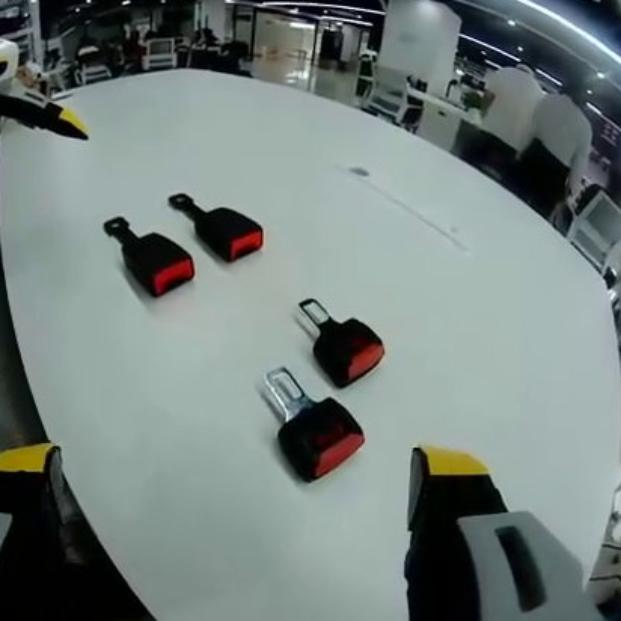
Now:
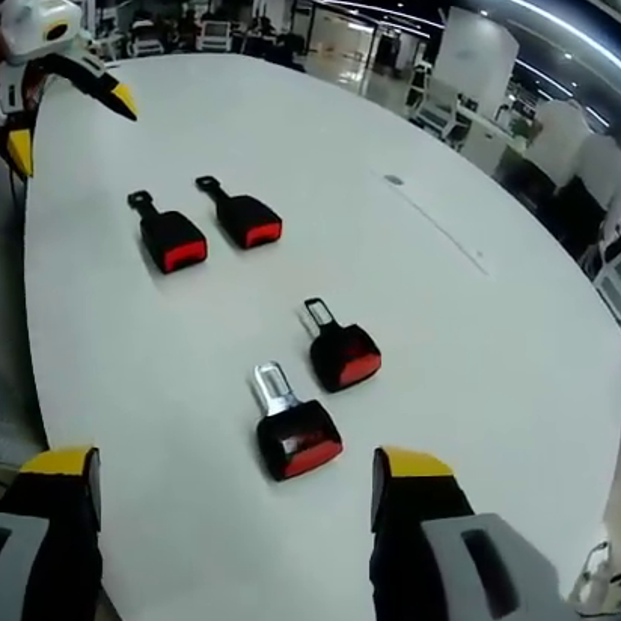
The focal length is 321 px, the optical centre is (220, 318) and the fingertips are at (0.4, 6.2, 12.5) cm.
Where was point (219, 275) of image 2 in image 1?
[209, 290]
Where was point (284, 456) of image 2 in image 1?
[311, 457]
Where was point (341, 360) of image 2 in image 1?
[346, 356]
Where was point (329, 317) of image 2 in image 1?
[325, 315]
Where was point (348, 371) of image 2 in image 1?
[355, 365]
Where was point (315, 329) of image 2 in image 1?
[314, 329]
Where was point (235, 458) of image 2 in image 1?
[259, 466]
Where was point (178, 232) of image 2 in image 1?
[163, 254]
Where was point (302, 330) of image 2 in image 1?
[301, 332]
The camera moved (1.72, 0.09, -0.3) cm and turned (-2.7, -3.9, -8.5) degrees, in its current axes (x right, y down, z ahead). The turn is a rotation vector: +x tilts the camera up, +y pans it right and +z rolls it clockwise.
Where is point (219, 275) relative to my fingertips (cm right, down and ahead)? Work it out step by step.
Match in image 1: (209, 290)
Lens distortion: small
With the camera's turn undone = (209, 290) rotated by (2.7, 3.9, 8.5) degrees = (236, 275)
Disparity in x = 236 - 219 = 17 px
Pixels from centre = 236 - 220 = 16 px
Depth = (focal length · move right - pixels from centre · move ahead) / disparity = (321 · 1.72 - 16 · (-0.3)) / 17 = (552.12 - (-4.8)) / 17 = 556.92 / 17 = 32.8 cm
Right of the camera = (x - centre x) · depth / focal length = (219 - 220) · 32.8 / 321 = -0.1 cm
Down from the camera = (y - centre y) · depth / focal length = (275 - 318) · 32.8 / 321 = -4.4 cm
From the fingertips = (right, down, depth) - fingertips = (-0.1, -4.4, 32.8) - (0.4, 6.2, 12.5) = (-0.5, -10.6, 20.3) cm
Is that point where the fingertips would close? no
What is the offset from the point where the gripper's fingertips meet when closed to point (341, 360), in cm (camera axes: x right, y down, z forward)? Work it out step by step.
Match in image 1: (346, 356)
Lens distortion: small
With the camera's turn undone = (346, 356) rotated by (2.7, 3.9, 8.5) degrees = (365, 362)
Disparity in x = 365 - 341 = 24 px
Pixels from centre = 365 - 220 = 145 px
Depth = (focal length · move right - pixels from centre · move ahead) / disparity = (321 · 1.72 - 145 · (-0.3)) / 24 = (552.12 - (-43.5)) / 24 = 595.62 / 24 = 24.8 cm
Right of the camera ≈ 9.9 cm
Down from the camera ≈ 3.5 cm
From the fingertips = (right, down, depth) - fingertips = (9.9, 3.5, 24.8) - (0.4, 6.2, 12.5) = (9.5, -2.7, 12.3) cm
Is that point where the fingertips would close? no
